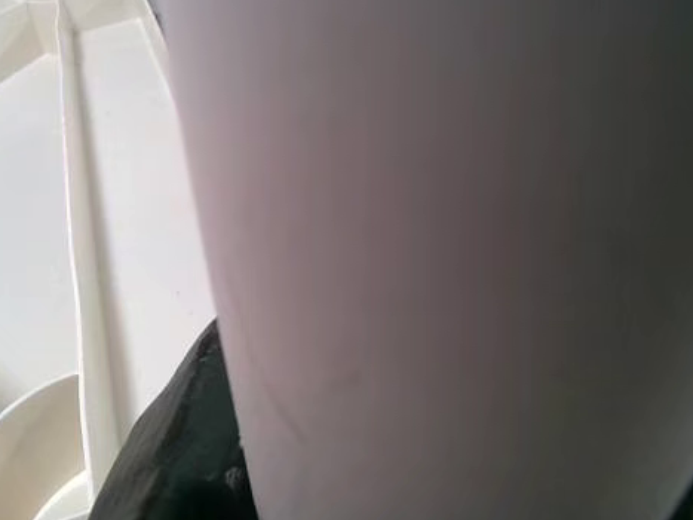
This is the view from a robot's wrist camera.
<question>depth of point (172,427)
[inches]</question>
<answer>About 2.5 inches.</answer>
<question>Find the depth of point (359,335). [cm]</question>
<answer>Looks like 5.6 centimeters.</answer>
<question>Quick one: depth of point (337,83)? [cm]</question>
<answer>Point (337,83) sits about 4.8 centimeters away.</answer>
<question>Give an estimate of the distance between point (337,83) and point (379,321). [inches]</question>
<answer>I'd say 0.8 inches.</answer>
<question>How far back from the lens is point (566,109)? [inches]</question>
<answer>1.8 inches from the camera.</answer>
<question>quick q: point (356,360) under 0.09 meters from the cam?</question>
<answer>yes</answer>
